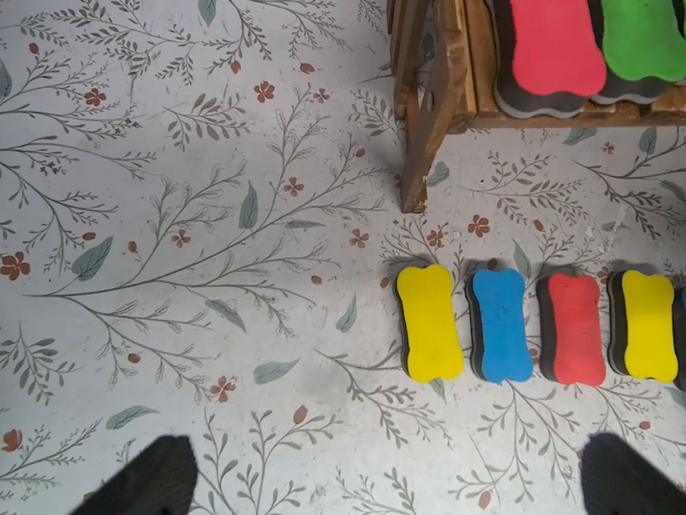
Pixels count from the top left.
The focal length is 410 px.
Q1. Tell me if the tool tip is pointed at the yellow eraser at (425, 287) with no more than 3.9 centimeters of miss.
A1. no

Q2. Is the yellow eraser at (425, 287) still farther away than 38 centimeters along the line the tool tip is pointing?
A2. no

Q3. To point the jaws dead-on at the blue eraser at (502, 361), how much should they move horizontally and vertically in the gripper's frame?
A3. 8.1 centimeters right, 11.6 centimeters down

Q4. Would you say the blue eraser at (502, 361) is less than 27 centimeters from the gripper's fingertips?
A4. yes

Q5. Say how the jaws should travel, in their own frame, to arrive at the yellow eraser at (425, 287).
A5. 3.0 centimeters right, 7.8 centimeters down, 17.2 centimeters forward

